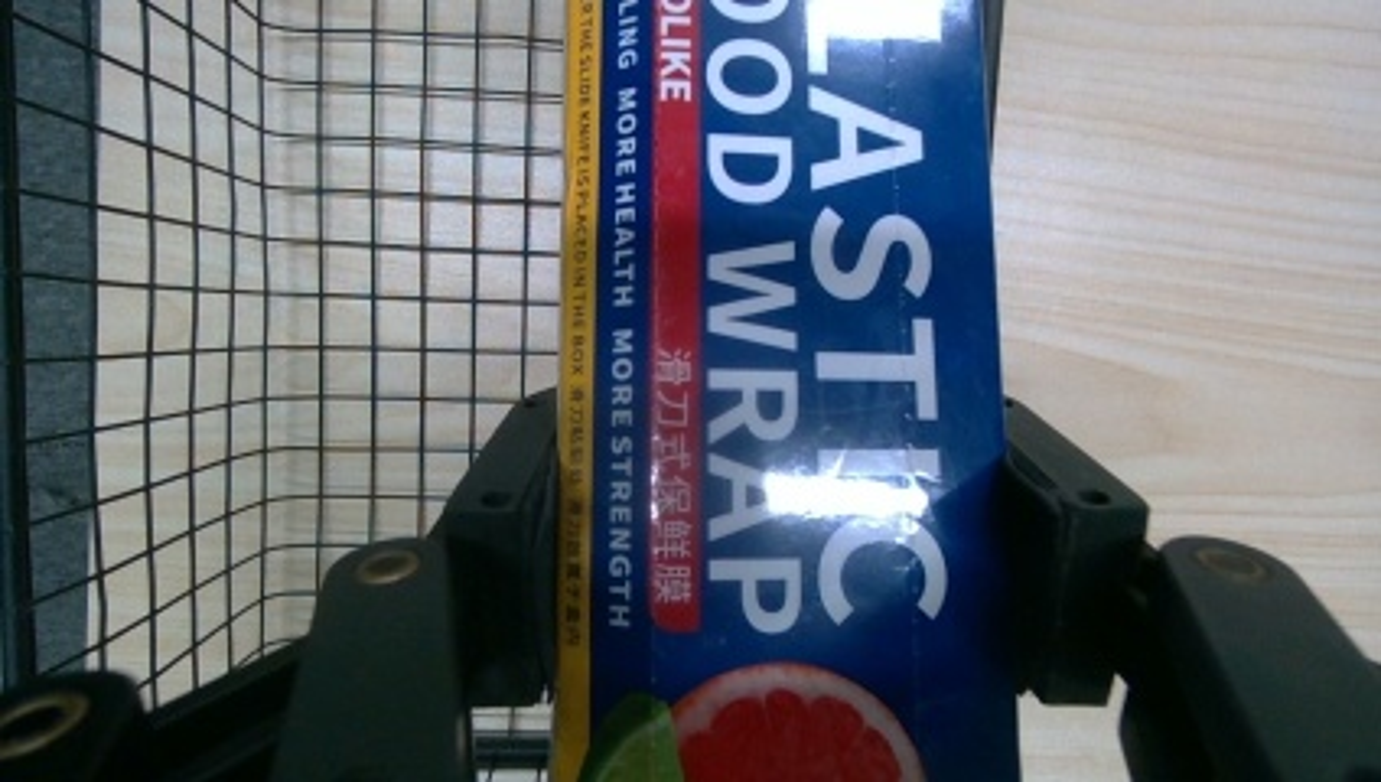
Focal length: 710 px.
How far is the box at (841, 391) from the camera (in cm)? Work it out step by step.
Real size: about 4.7 cm
Edge pixels: (561, 391), (998, 391)
Apparent size = 998 - 561 = 437 px
Depth = focal length * real size / apparent size = 710 * 4.7 / 437 = 7.6 cm
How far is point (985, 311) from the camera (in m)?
0.08
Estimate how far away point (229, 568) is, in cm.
17.1
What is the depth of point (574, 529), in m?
0.07
